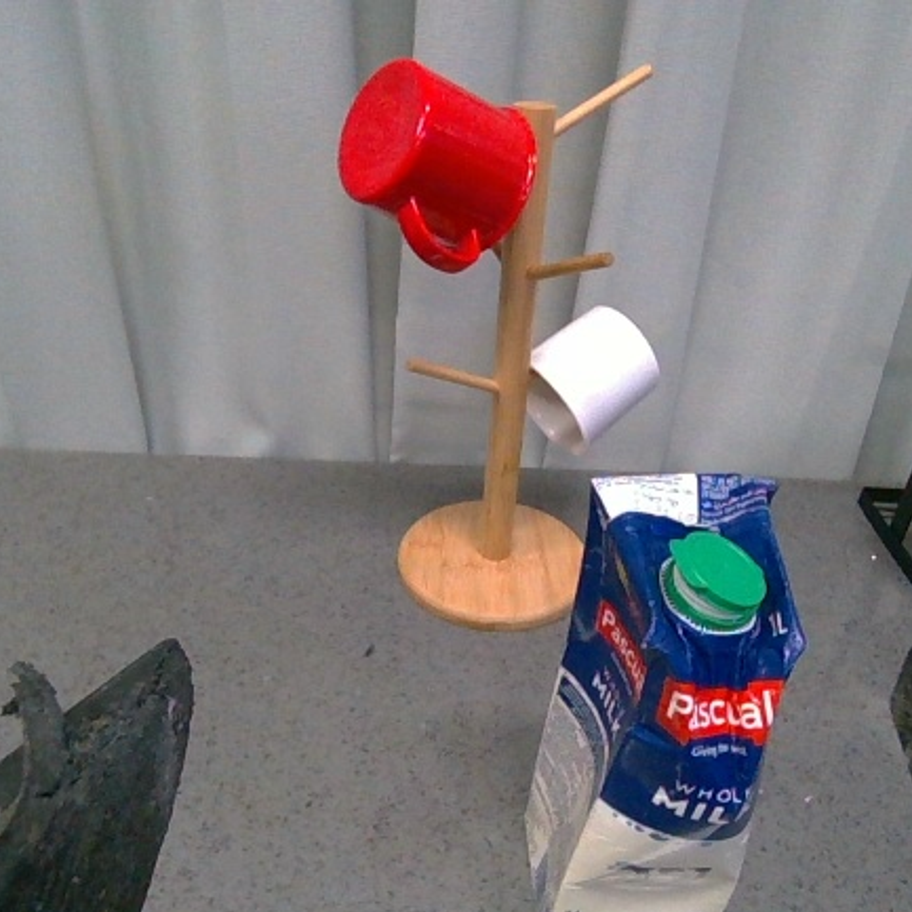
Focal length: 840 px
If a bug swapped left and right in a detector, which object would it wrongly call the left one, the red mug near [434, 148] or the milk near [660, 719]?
the milk

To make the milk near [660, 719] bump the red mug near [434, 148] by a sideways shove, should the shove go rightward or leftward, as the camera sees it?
leftward

